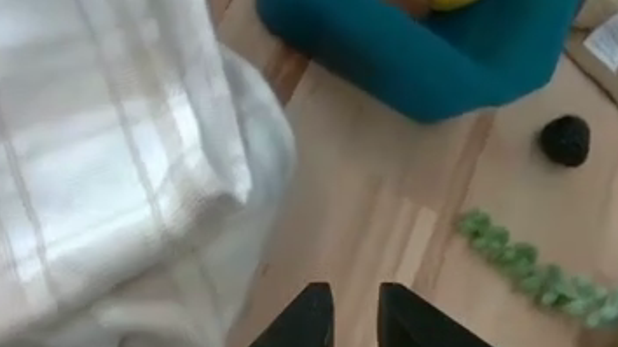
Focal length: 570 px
Prompt: With x increasing rightward, is the step dx from the black berry to the image centre positive? Return JSON.
Response: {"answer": "no"}

Prompt: Would telling the robot to swing its gripper rightward in the camera frame send it away from it or toward it, with respect to the black berry? Return JSON.
Response: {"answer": "toward it"}

